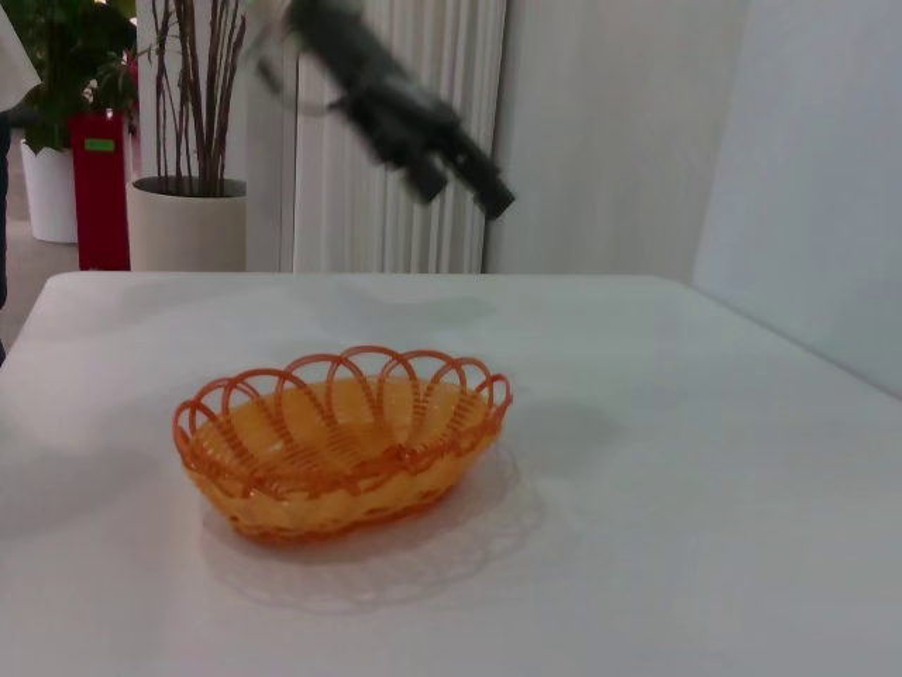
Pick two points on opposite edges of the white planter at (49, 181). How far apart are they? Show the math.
Actual size ≈ 31.2 cm
Edges: (46, 149), (55, 241)
Apparent size = √((55 - 46)² + (241 - 149)²) = 92 px
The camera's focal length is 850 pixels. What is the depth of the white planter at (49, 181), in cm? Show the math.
Distance from the camera = focal length · actual size / apparent size = 850 · 31.2 / 92 = 288.3 cm
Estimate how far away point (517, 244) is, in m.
1.54
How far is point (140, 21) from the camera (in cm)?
245.8
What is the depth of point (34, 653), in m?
0.30
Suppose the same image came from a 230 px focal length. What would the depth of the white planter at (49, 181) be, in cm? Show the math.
Distance from the camera = focal length · actual size / apparent size = 230 · 31.2 / 92 = 78.0 cm
